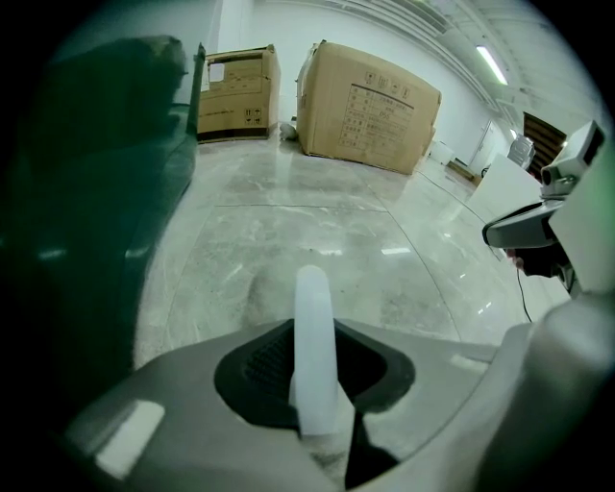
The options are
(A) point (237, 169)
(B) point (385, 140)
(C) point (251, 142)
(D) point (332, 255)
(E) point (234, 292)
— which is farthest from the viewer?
(C) point (251, 142)

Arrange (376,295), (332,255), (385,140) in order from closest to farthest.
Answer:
(376,295) → (332,255) → (385,140)

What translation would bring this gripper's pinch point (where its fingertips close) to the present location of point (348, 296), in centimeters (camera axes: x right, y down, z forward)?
(4.1, 0.7, 6.3)

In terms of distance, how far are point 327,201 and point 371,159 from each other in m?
0.438

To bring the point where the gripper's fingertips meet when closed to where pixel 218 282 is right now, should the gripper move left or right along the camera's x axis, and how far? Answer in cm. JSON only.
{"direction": "left", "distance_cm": 11.9}

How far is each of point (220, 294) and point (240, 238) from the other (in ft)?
0.298

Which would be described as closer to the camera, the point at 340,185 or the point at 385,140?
the point at 340,185

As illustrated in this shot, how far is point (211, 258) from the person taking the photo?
17.9cm

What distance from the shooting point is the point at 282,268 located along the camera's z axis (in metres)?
0.187

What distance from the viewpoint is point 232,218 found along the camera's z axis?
237 mm

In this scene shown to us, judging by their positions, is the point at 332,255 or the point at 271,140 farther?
the point at 271,140

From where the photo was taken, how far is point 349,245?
0.759 feet

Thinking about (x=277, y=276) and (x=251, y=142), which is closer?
(x=277, y=276)

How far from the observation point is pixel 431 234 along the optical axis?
0.970 feet

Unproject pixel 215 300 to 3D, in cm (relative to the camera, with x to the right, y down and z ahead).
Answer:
(-10.8, 6.1, 14.6)

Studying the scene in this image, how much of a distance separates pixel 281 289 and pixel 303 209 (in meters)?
0.167

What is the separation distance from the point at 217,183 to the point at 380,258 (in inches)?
16.04

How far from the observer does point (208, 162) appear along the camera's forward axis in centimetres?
41.7

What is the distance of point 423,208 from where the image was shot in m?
0.390

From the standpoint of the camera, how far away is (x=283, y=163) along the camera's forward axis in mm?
441

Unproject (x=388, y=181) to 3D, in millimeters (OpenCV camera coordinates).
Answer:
(303, -255, 484)

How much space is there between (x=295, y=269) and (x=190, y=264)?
14.7 cm

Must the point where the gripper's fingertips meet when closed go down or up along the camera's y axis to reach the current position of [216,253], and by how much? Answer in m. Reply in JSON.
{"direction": "up", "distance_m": 0.046}

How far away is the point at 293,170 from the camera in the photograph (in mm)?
409

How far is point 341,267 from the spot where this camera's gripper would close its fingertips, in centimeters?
10.1

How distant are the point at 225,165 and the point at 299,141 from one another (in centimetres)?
47.9

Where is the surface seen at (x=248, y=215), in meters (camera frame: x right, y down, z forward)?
(-0.109, -0.058, 0.247)
